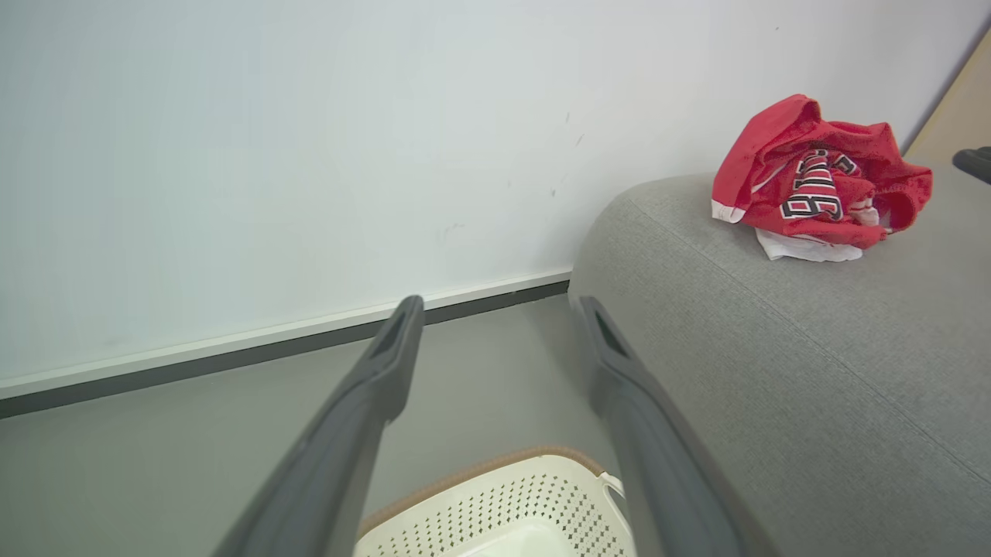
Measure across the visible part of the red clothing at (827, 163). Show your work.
Real size ≈ 12.0 cm
Edges: (810, 236), (838, 121)
Size in pixels = √((838 − 810)² + (236 − 121)²) = 118 px
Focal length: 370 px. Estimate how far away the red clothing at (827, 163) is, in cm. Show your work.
Depth = focal length × real size ÷ size in pixels = 370 × 12.0 ÷ 118 = 37.6 cm
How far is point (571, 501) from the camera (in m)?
0.448
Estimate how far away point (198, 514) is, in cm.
44.2
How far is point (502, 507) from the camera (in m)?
0.453
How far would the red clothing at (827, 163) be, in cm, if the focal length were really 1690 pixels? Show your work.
Depth = focal length × real size ÷ size in pixels = 1690 × 12.0 ÷ 118 = 171.9 cm
